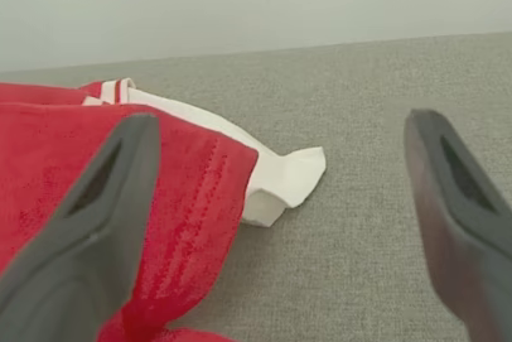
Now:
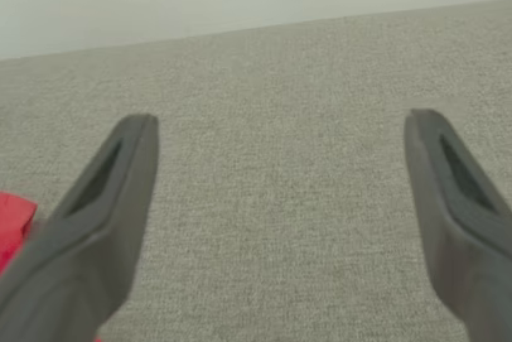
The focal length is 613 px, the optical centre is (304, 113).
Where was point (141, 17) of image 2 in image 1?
[225, 28]
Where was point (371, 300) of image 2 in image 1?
hidden
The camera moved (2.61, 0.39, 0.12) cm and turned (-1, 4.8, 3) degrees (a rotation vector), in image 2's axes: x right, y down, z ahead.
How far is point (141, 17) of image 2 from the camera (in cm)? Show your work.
In image 1: (225, 28)
Lens distortion: small
Corrected for the turn = (225, 28) rotated by (1, -4.8, -3) degrees = (167, 21)
Disparity in x = 167 − 141 = 26 px
Pixels from centre = 167 − 304 = -137 px
Depth = (focal length × move right − pixels from centre × move ahead) ÷ disparity = (613 × 2.61 − (-137) × 0.12) ÷ 26 = (1599.93 − (-16.44)) ÷ 26 = 1616.37 ÷ 26 = 62.2 cm
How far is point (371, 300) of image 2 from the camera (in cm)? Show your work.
In image 1: hidden, so can't triangulate
Depth by eye ≈ 21.8 cm
